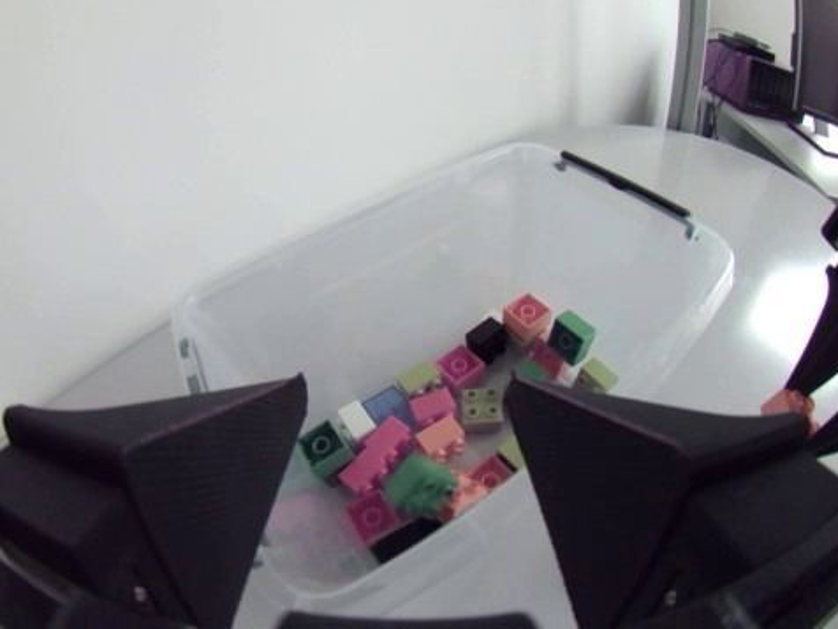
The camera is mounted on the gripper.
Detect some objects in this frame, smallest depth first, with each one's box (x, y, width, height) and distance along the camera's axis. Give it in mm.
green toy brick: [382, 453, 76, 65]; 219 mm
pink toy brick: [437, 470, 52, 53]; 232 mm
pink toy brick: [345, 492, 55, 52]; 243 mm
pink toy brick: [468, 456, 44, 34]; 255 mm
green toy brick: [496, 435, 29, 35]; 256 mm
clear plastic bin: [173, 144, 559, 471]; 263 mm
green toy brick: [298, 421, 56, 60]; 271 mm
pink toy brick: [415, 416, 50, 47]; 273 mm
pink toy brick: [361, 416, 51, 46]; 280 mm
green toy brick: [574, 358, 44, 35]; 285 mm
green toy brick: [548, 310, 47, 55]; 286 mm
pink toy brick: [410, 388, 46, 42]; 293 mm
green toy brick: [459, 388, 45, 44]; 297 mm
blue toy brick: [363, 386, 49, 39]; 302 mm
green toy brick: [396, 361, 46, 35]; 315 mm
pink toy brick: [530, 338, 37, 43]; 323 mm
pink toy brick: [435, 345, 51, 50]; 329 mm
pink toy brick: [504, 294, 47, 50]; 331 mm

